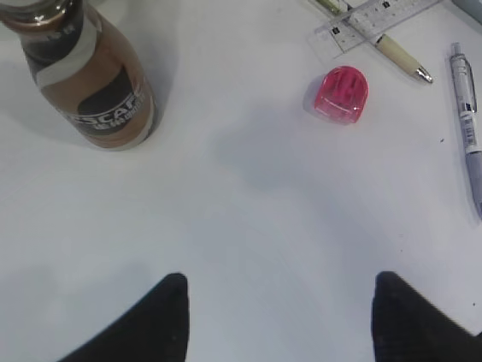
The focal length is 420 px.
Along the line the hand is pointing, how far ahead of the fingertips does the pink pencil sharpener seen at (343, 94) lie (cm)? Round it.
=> 22 cm
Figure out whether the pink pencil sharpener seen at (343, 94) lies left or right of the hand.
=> right
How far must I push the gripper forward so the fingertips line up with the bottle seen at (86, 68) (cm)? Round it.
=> 12 cm
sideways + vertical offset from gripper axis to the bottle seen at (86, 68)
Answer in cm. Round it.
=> left 10 cm / up 5 cm
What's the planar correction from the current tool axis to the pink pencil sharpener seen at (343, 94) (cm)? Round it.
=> right 5 cm / up 3 cm
